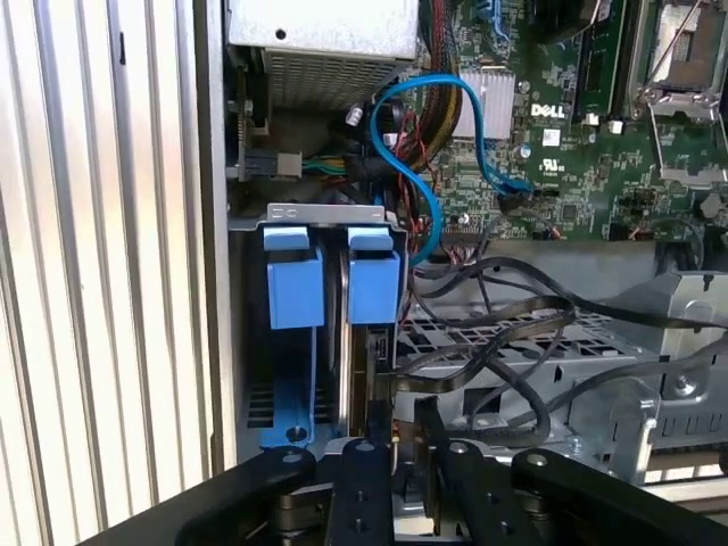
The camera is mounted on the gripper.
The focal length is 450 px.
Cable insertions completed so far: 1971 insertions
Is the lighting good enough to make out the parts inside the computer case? Yes, the scene is lit well enough to make out the circuit board, cables and metal parts.
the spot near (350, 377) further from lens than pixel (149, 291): no
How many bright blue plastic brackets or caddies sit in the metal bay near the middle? Two
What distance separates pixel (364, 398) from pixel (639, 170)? 293 millimeters
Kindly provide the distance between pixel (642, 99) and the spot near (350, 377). 300 millimeters
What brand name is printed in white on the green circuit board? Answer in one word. Dell
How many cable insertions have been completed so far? So far, 1971 insertions have been completed.
